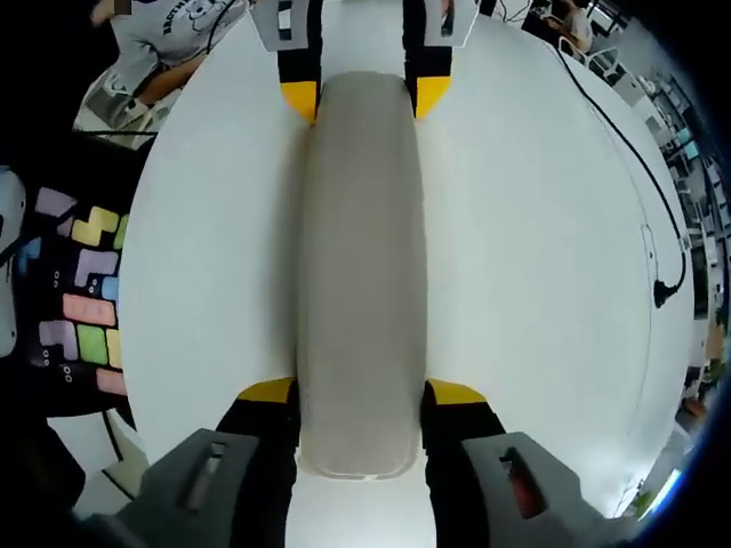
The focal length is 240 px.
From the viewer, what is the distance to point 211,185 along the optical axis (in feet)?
0.45

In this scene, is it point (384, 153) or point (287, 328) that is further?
point (287, 328)

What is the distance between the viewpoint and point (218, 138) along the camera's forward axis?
0.14 m

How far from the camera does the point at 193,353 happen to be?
120mm

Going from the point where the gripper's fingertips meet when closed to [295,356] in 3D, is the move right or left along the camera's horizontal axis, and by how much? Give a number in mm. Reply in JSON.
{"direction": "left", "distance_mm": 48}

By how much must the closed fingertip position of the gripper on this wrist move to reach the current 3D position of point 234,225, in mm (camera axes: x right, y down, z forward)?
(-90, -84, 4)

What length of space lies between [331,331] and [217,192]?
124 millimetres

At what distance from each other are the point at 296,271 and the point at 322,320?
4.7 centimetres

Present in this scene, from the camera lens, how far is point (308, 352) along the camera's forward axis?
89 mm

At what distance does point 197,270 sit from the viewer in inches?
5.01

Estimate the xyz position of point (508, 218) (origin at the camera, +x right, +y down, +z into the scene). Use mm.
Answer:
(95, -35, 133)

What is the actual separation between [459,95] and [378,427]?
0.766 ft

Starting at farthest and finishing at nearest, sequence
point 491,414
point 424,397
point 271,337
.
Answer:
point 271,337 > point 424,397 > point 491,414

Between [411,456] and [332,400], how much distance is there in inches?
1.77

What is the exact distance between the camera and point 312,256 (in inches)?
3.71

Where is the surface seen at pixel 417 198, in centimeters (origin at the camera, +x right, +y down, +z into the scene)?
(2.4, -3.3, 10.2)

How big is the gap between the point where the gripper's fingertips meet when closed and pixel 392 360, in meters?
0.05

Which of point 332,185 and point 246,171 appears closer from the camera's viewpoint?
point 332,185

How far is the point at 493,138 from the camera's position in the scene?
5.60 inches

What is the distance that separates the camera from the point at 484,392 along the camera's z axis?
0.12 m

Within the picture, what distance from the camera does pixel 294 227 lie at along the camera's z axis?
0.429 ft

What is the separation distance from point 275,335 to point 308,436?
0.06 m

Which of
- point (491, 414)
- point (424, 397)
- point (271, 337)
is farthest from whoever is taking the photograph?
point (271, 337)

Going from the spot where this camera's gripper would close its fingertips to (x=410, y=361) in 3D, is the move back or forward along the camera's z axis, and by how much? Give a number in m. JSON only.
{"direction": "back", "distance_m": 0.039}

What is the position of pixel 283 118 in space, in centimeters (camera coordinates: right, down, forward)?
(-5.8, -11.3, 14.4)

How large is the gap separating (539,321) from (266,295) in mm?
169
